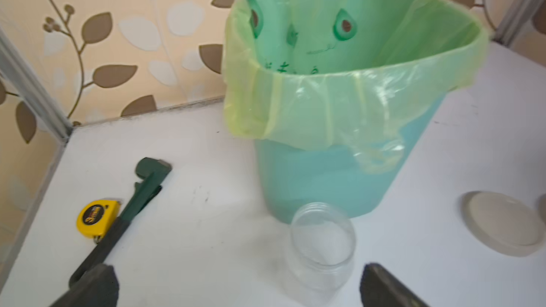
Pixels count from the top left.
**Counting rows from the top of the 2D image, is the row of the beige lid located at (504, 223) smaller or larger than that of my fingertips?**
smaller

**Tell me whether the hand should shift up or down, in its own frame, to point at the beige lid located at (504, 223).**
down

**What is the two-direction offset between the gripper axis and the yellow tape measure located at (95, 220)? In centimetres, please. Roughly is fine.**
left 23 and down 21

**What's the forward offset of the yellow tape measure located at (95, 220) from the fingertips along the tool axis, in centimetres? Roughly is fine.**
24

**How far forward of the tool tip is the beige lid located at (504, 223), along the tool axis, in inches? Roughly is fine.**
7

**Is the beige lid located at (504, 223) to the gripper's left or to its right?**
right

